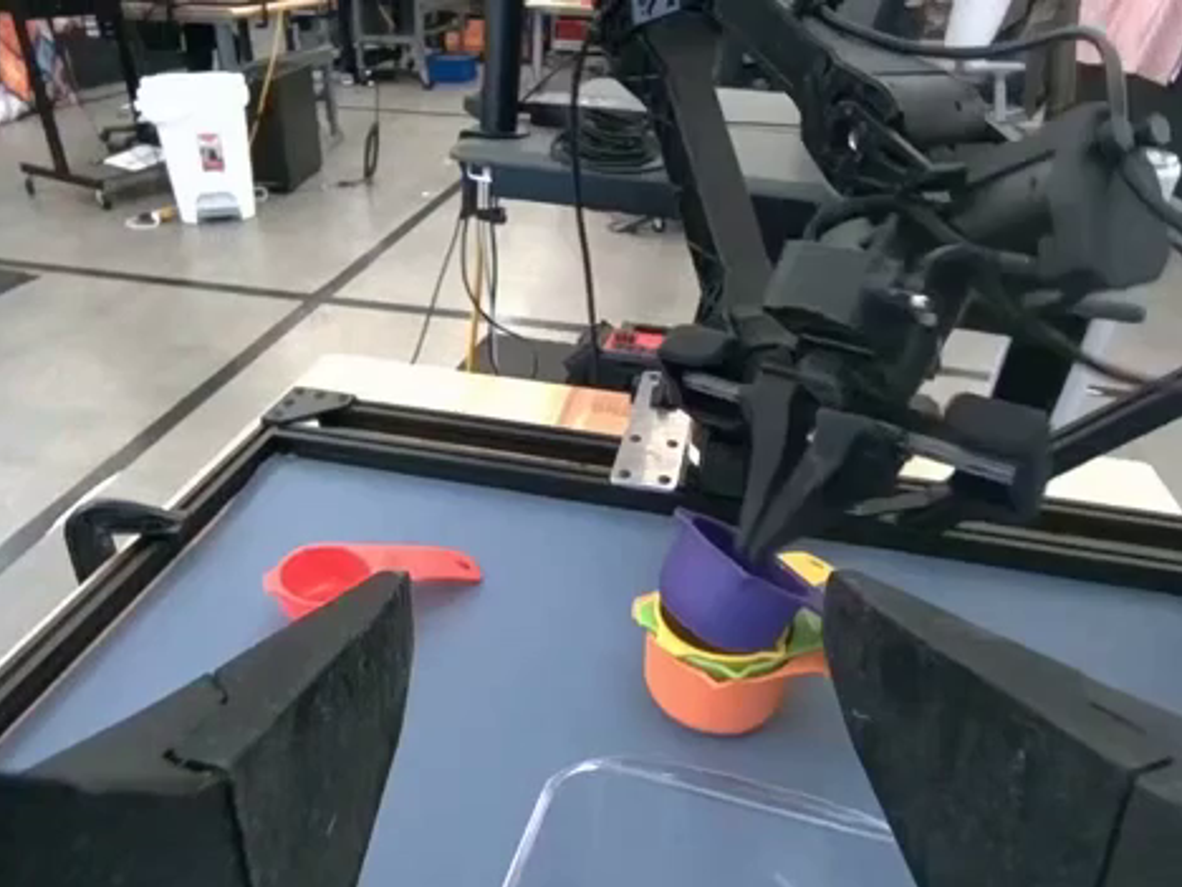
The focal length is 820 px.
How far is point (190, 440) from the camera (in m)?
2.24
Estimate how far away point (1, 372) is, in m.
2.56
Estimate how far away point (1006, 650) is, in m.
0.08
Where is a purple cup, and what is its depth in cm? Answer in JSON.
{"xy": [733, 605], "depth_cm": 40.9}
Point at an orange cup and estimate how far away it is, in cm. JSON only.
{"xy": [718, 706], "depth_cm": 42.6}
